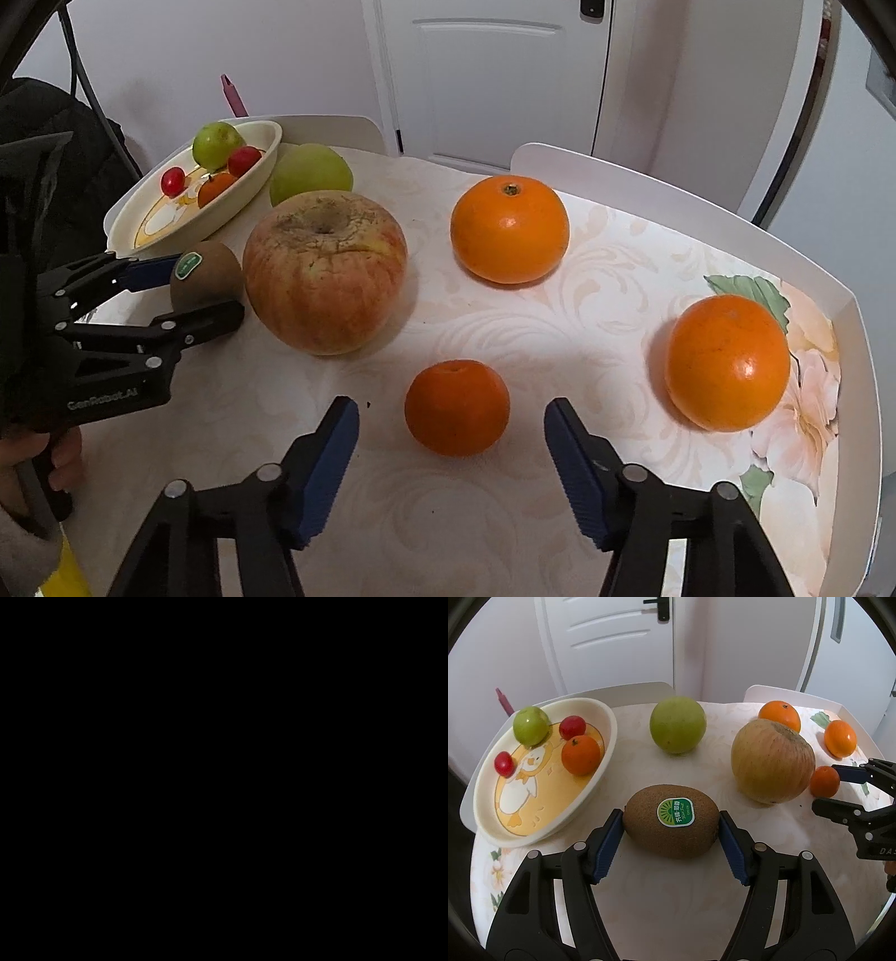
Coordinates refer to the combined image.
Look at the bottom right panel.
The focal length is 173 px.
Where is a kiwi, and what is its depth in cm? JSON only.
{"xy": [671, 820], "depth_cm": 9.0}
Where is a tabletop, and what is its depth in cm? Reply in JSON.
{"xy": [672, 891], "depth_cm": 9.3}
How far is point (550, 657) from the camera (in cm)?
70.1
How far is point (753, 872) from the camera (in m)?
0.06
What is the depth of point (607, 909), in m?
0.08
